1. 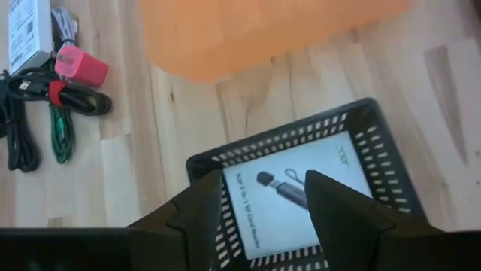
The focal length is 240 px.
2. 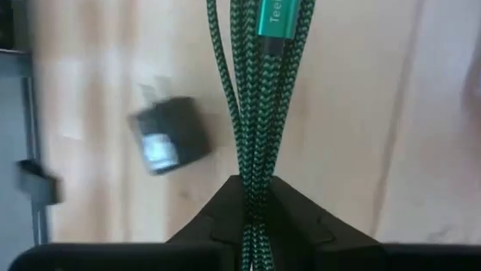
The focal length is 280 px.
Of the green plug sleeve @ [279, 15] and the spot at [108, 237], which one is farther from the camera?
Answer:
The spot at [108, 237]
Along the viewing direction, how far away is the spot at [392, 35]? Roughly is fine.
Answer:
0.13 m
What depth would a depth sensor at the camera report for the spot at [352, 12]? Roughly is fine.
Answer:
0.14 m
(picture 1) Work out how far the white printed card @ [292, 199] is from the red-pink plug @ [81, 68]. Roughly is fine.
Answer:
0.27 m
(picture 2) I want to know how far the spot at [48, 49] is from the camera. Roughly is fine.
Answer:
0.23 m
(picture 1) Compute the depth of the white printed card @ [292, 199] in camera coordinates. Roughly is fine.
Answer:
0.21 m
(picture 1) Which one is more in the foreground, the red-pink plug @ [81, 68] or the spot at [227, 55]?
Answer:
The spot at [227, 55]
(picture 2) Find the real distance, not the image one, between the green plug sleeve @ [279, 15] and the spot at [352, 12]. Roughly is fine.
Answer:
0.07 m
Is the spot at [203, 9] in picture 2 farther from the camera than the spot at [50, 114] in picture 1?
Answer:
No
